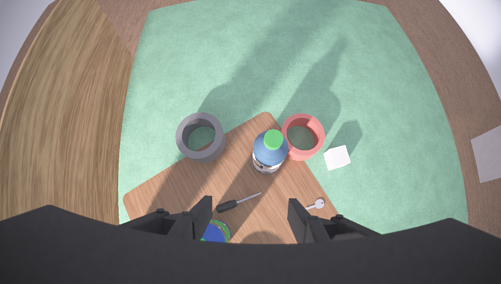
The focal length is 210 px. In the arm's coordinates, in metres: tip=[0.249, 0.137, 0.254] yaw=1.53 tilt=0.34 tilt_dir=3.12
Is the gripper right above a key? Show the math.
Key: pixel (316, 205)
Where the gripper would land: (250, 206)
Offset right in the picture ≈ 0.149 m
Offset up in the picture ≈ 0.005 m
Picture right, in the arm's axes = (cos(yaw), sin(yaw)) = (cos(1.53), sin(1.53)) = (0.041, 0.999)
Picture up, in the arm's axes = (-sin(yaw), cos(yaw)) = (-0.999, 0.041)
Move = offset right × picture right + offset up × picture up = 0.149 × (0.041, 0.999) + 0.005 × (-0.999, 0.041) = (0.001, 0.149) m
New position = tip + move = (0.249, 0.137) + (0.001, 0.149) = (0.250, 0.286) m
Distance to move = √(0.001² + 0.149²) = 0.149 m
Lined up (within 0.02 m)? 0.149 ≥ 0.02, so no
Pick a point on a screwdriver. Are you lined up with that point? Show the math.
Screwdriver: pixel (232, 203)
Where the gripper would land: (250, 206)
Offset right in the picture ≈ -0.038 m
Offset up in the picture ≈ 0.005 m
Picture right, in the arm's axes = (cos(yaw), sin(yaw)) = (cos(1.53), sin(1.53)) = (0.041, 0.999)
Picture up, in the arm's axes = (-sin(yaw), cos(yaw)) = (-0.999, 0.041)
Move = offset right × picture right + offset up × picture up = -0.038 × (0.041, 0.999) + 0.005 × (-0.999, 0.041) = (-0.007, -0.038) m
New position = tip + move = (0.249, 0.137) + (-0.007, -0.038) = (0.242, 0.099) m
Distance to move = √((-0.007)² + (-0.038)²) = 0.039 m
Lined up (within 0.02 m)? 0.039 ≥ 0.02, so no
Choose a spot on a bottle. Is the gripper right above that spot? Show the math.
Bottle: pixel (269, 151)
Where the gripper would land: (250, 206)
Offset right in the picture ≈ 0.028 m
Offset up in the picture ≈ 0.090 m
Picture right, in the arm's axes = (cos(yaw), sin(yaw)) = (cos(1.53), sin(1.53)) = (0.041, 0.999)
Picture up, in the arm's axes = (-sin(yaw), cos(yaw)) = (-0.999, 0.041)
Move = offset right × picture right + offset up × picture up = 0.028 × (0.041, 0.999) + 0.090 × (-0.999, 0.041) = (-0.089, 0.032) m
New position = tip + move = (0.249, 0.137) + (-0.089, 0.032) = (0.160, 0.169) m
Distance to move = √((-0.089)² + 0.032²) = 0.095 m
Lined up (within 0.02 m)? 0.095 ≥ 0.02, so no
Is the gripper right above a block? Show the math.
Block: pixel (337, 157)
Where the gripper would land: (250, 206)
Offset right in the picture ≈ 0.187 m
Offset up in the picture ≈ 0.106 m
Picture right, in the arm's axes = (cos(yaw), sin(yaw)) = (cos(1.53), sin(1.53)) = (0.041, 0.999)
Picture up, in the arm's axes = (-sin(yaw), cos(yaw)) = (-0.999, 0.041)
Move = offset right × picture right + offset up × picture up = 0.187 × (0.041, 0.999) + 0.106 × (-0.999, 0.041) = (-0.098, 0.191) m
New position = tip + move = (0.249, 0.137) + (-0.098, 0.191) = (0.151, 0.328) m
Distance to move = √((-0.098)² + 0.191²) = 0.215 m
Lined up (within 0.02 m)? 0.215 ≥ 0.02, so no
